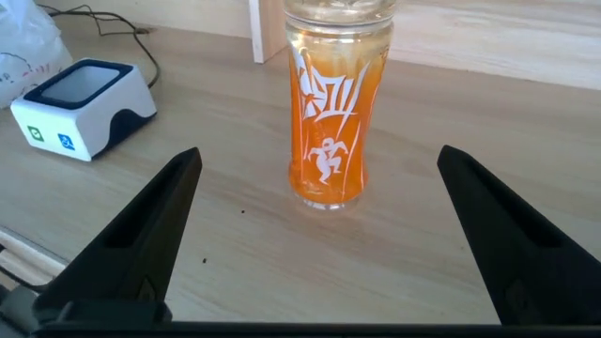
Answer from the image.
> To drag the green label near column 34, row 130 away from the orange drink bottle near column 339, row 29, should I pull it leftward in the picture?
yes
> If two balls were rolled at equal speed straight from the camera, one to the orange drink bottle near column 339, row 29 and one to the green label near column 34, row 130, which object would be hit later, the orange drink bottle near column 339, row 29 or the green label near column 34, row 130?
the green label
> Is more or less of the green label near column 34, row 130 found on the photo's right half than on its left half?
less
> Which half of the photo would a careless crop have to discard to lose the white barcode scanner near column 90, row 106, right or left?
left
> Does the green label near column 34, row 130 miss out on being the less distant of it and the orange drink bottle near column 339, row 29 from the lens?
yes
